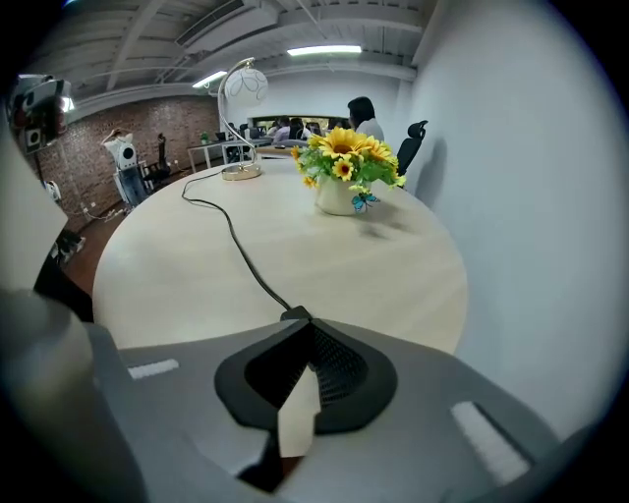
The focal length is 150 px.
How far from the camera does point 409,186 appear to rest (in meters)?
1.502

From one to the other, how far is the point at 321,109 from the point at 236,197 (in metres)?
3.749

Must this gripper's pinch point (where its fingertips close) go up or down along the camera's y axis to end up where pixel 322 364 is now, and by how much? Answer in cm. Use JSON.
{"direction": "down", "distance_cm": 2.9}

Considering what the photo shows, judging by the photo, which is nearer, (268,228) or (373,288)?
(373,288)

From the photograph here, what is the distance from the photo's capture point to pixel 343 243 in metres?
0.236

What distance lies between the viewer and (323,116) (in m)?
2.762

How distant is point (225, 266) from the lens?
18.0 centimetres

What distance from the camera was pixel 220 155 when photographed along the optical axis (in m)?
3.891

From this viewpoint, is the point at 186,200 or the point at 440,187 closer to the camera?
the point at 186,200

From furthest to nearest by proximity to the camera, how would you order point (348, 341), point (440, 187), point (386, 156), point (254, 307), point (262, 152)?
point (262, 152) > point (440, 187) > point (386, 156) > point (254, 307) > point (348, 341)

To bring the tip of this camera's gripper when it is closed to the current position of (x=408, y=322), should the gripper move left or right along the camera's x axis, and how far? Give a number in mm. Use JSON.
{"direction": "right", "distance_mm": 114}

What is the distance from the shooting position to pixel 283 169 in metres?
0.573

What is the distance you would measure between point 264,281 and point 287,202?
216 millimetres

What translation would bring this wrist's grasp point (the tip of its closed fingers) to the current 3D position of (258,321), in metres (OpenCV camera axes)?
(-0.047, 0.023, 0.026)

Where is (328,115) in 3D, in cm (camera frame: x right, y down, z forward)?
(35.5, -292.9, 267.8)

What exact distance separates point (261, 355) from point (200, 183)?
596mm

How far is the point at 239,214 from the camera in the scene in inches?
11.04

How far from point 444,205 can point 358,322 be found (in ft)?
3.452

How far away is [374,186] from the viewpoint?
0.497m

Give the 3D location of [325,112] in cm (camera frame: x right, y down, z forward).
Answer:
(28.8, -299.3, 264.8)

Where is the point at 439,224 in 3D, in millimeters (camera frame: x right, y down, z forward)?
(344, -57, 326)

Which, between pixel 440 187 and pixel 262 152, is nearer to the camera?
pixel 440 187

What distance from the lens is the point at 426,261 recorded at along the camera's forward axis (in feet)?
0.703

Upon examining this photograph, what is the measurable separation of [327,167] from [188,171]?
5.002 meters

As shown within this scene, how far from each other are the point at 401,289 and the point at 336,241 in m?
0.120

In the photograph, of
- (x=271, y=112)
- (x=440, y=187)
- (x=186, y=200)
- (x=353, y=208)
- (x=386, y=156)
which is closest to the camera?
(x=386, y=156)

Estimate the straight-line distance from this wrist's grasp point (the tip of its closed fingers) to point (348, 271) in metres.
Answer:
0.101
